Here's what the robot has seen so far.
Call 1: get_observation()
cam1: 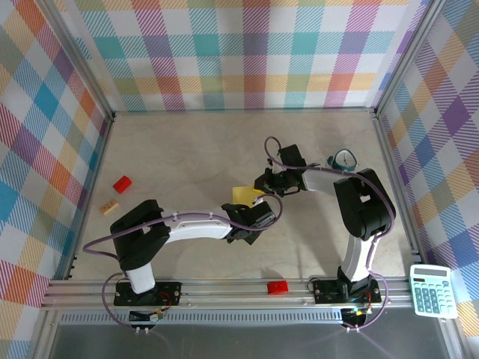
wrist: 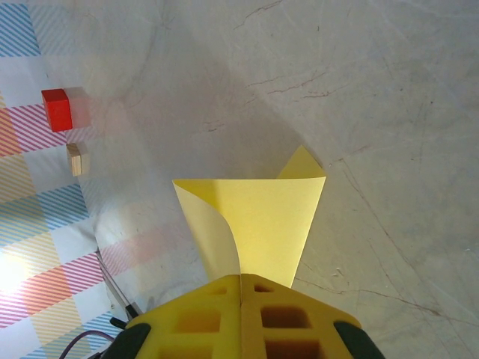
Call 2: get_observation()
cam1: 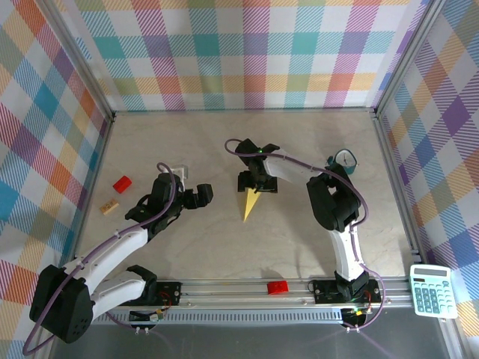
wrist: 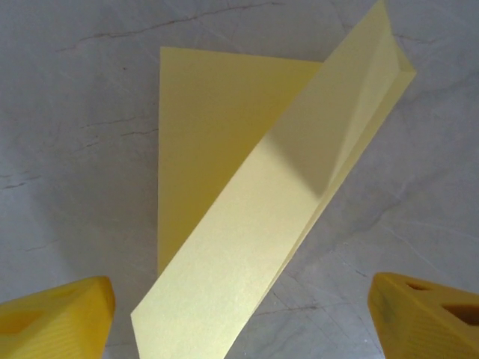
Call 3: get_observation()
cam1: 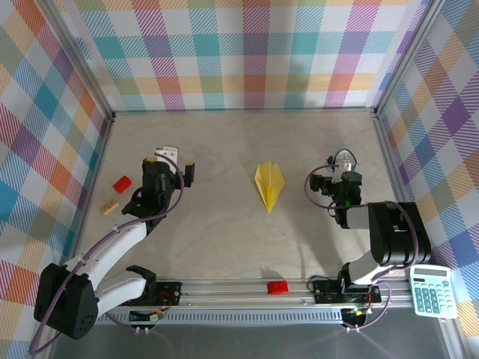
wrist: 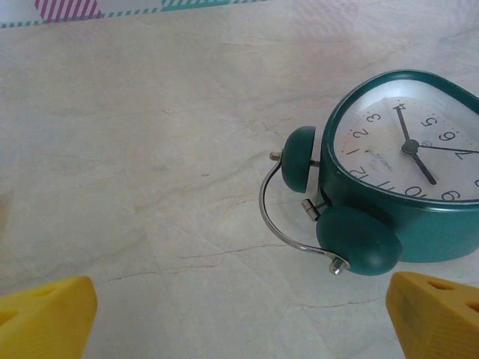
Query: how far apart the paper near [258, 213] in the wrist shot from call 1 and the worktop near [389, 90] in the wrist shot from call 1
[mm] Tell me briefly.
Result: Looks like 65 mm.
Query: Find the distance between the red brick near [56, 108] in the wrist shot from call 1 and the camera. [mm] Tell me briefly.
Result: Around 439 mm.
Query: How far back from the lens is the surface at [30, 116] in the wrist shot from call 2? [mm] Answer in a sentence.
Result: It's 102 mm away.
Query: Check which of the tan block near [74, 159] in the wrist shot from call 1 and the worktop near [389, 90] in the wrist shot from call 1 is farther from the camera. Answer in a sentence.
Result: That would be the tan block.
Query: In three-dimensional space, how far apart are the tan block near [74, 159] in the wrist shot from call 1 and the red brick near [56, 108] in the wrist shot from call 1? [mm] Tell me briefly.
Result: Best guess: 92 mm.
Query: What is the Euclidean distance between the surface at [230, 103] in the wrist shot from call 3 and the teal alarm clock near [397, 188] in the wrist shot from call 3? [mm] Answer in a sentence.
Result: The distance is about 153 mm.
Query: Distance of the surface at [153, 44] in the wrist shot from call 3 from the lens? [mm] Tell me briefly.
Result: 307 mm, roughly.
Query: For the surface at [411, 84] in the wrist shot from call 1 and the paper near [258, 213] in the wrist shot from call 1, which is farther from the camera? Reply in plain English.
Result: The paper near [258, 213] in the wrist shot from call 1, by depth.
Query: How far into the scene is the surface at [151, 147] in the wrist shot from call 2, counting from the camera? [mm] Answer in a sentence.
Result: The camera is 103 mm from the surface at [151, 147] in the wrist shot from call 2.
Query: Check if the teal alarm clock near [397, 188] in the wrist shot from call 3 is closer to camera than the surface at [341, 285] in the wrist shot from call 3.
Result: Yes.
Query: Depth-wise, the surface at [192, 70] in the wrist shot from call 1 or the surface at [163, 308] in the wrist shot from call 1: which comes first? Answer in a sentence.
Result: The surface at [163, 308] in the wrist shot from call 1 is nearer the lens.
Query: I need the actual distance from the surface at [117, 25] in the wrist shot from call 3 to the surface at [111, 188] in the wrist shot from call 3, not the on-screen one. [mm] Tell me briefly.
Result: Looks like 240 mm.
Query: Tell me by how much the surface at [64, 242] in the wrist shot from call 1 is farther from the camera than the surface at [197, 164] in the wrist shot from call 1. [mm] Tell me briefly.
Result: Around 460 mm deeper.
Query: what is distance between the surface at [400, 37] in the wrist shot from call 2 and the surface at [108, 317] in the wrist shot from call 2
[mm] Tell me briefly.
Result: Just about 124 mm.
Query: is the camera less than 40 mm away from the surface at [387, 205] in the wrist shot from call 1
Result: No.
